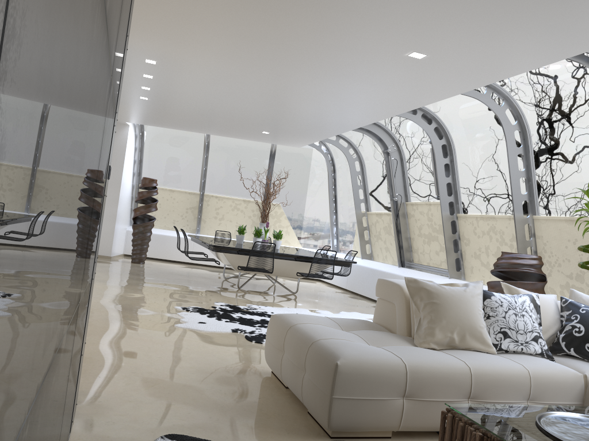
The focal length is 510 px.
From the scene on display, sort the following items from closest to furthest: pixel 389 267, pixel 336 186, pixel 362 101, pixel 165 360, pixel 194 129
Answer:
1. pixel 165 360
2. pixel 362 101
3. pixel 389 267
4. pixel 194 129
5. pixel 336 186

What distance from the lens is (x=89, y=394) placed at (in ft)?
10.1

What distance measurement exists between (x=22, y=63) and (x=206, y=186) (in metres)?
12.0

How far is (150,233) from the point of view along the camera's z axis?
10.8 meters

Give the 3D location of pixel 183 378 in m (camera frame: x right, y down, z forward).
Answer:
(-0.79, 1.13, 3.64)

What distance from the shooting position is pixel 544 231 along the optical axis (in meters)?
6.28

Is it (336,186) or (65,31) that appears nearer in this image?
(65,31)

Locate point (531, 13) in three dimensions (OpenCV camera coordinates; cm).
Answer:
(168, -147, 361)

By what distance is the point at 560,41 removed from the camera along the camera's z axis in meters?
3.99

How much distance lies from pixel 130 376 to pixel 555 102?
527 cm

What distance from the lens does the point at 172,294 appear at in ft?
24.0

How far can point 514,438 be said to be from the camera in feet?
6.90

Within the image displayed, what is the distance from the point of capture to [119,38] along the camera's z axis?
6.16 ft

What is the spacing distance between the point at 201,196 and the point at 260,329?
23.2 feet

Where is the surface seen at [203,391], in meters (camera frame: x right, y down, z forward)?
(-0.61, 1.15, 3.42)

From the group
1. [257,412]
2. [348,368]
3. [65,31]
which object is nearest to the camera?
[65,31]

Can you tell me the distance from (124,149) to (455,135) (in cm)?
688

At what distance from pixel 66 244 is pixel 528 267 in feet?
17.5

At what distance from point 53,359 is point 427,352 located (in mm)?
2649

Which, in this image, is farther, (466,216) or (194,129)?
(194,129)

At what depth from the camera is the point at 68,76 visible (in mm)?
719

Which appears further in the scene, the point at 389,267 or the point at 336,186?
the point at 336,186

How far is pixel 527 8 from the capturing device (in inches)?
140
